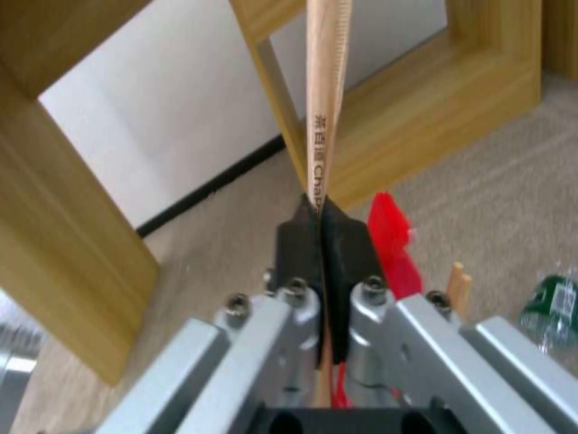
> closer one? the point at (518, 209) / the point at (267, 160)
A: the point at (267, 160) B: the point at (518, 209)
B
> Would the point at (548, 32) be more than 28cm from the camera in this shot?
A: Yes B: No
A
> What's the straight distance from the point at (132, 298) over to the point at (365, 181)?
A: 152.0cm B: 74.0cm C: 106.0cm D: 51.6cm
B
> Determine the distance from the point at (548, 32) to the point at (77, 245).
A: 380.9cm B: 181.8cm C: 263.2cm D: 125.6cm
D
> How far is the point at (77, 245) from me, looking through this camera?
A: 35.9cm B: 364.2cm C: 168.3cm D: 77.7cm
D
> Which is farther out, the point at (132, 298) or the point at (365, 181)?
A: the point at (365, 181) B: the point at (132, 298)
B
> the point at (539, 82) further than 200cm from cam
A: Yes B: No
B
